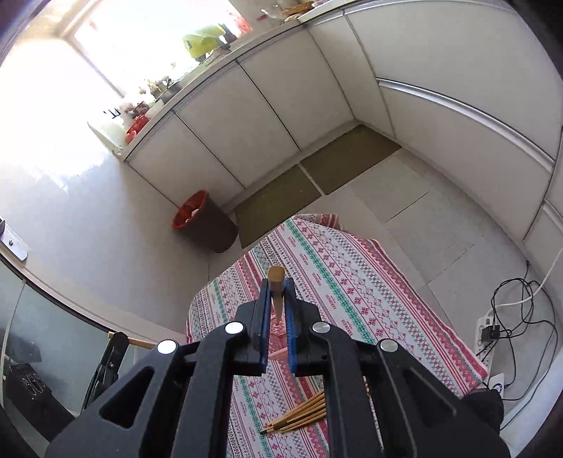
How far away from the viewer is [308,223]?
61.2cm

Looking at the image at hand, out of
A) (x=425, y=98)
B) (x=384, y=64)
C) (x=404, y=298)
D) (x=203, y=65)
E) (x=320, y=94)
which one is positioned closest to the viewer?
(x=404, y=298)

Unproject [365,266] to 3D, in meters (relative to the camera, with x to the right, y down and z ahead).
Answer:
(0.194, 0.075, 0.450)

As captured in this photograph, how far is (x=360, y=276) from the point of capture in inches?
17.51

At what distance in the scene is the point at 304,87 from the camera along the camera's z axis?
0.95m

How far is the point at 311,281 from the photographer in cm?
50.8

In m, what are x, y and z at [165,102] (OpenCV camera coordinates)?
(-0.699, -0.808, 1.033)

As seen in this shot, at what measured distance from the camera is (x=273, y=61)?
2.706ft

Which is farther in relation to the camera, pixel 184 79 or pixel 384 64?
pixel 184 79

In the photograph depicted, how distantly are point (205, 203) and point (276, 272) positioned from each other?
99.8cm

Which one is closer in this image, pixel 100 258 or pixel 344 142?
pixel 100 258

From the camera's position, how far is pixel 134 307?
618 millimetres

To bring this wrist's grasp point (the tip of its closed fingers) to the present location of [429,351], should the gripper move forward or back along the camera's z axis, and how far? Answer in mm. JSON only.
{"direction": "forward", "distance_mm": 145}

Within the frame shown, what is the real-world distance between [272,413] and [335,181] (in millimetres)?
997

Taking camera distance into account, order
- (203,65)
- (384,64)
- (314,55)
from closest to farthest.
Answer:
(384,64) < (314,55) < (203,65)

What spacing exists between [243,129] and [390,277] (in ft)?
3.27

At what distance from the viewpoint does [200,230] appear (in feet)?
3.51

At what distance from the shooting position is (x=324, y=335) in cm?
7.2

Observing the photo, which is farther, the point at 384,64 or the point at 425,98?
the point at 384,64

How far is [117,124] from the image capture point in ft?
3.17

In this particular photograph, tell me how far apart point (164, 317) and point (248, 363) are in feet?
2.77

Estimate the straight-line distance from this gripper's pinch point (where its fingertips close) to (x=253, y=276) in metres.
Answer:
0.49

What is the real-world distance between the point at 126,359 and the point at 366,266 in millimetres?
659

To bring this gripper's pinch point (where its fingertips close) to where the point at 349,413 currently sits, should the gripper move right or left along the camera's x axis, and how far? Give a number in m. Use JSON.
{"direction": "right", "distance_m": 0.017}

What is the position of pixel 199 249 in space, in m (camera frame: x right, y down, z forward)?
(-0.466, 0.098, 1.236)

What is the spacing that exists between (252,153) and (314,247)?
80.1cm

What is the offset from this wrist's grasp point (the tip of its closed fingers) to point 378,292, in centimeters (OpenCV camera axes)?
(20.7, 8.6, 27.2)
